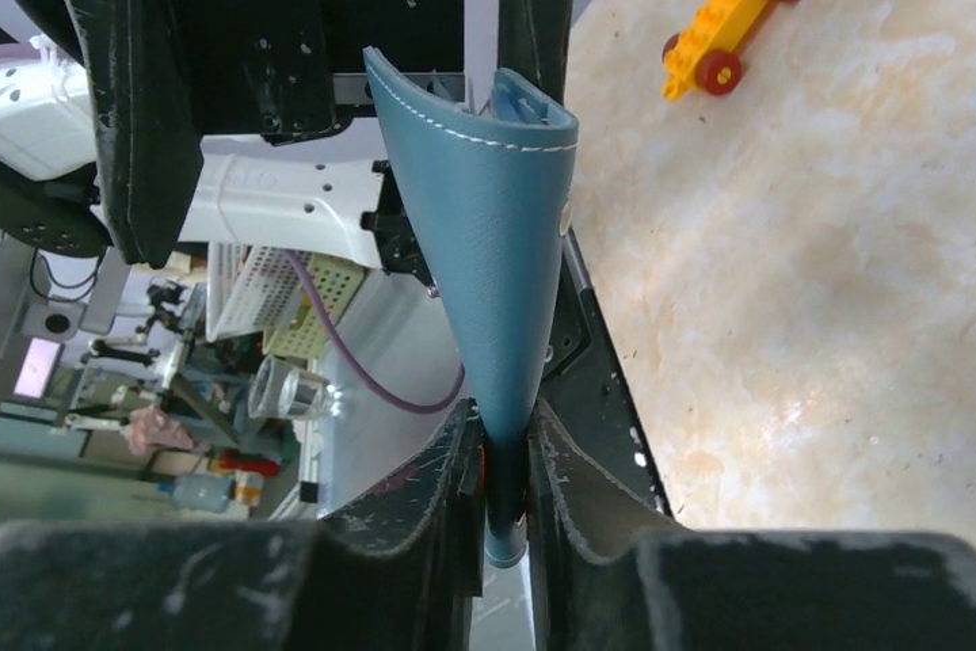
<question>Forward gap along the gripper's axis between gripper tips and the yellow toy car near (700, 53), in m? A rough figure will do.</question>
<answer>about 0.30 m</answer>
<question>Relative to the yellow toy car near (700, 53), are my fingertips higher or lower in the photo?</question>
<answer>lower</answer>
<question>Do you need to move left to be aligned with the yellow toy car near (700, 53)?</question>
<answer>no</answer>
